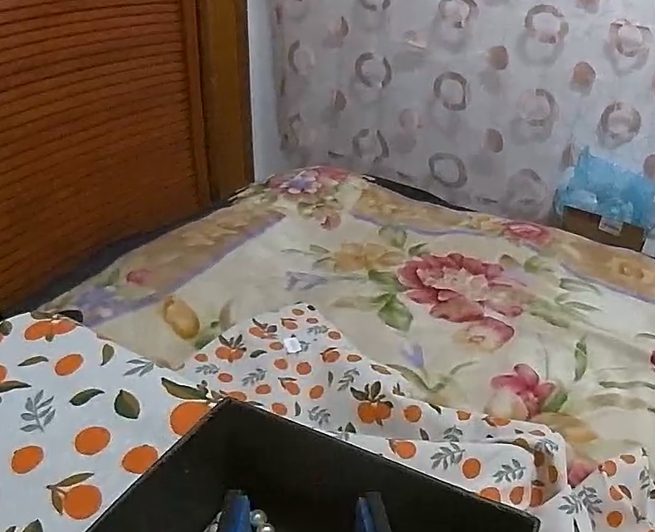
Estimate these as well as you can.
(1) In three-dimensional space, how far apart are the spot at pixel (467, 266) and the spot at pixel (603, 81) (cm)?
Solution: 109.4 centimeters.
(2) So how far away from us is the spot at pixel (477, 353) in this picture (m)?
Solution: 0.776 meters.
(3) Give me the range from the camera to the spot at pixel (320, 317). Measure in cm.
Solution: 84.8 centimeters.
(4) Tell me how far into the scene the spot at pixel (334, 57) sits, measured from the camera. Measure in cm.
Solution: 199.9 centimeters.
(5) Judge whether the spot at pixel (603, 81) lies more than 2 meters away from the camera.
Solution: No.
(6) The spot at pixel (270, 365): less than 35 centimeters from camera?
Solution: No.
